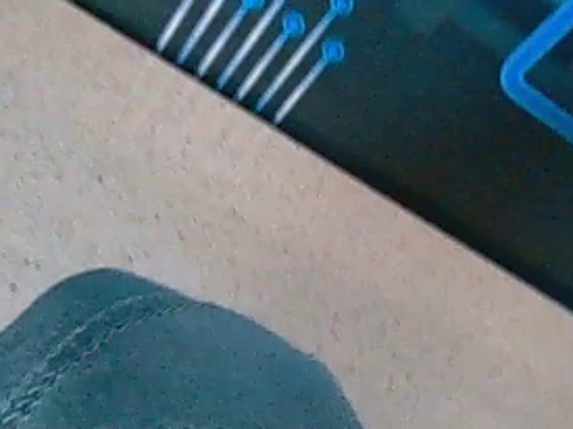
what depth is the point at x=315, y=225 at
(in mm)
roughly 642 mm
what depth is the point at x=134, y=415 at
(in mm)
roughly 99 mm
what depth is the point at x=305, y=198 at
(in mm)
roughly 653 mm
what depth is the point at x=392, y=402 at
(in mm)
roughly 582 mm
what depth is the point at x=540, y=323 at
(in mm)
roughly 728 mm
what depth is the point at x=94, y=71 at
(in mm)
roughly 610 mm
What depth does the camera see the point at x=257, y=157 at, in mm?
roughly 652 mm
How long would a straight line from the point at x=134, y=415 to the point at x=315, y=225 be, in mm?
roughly 544 mm
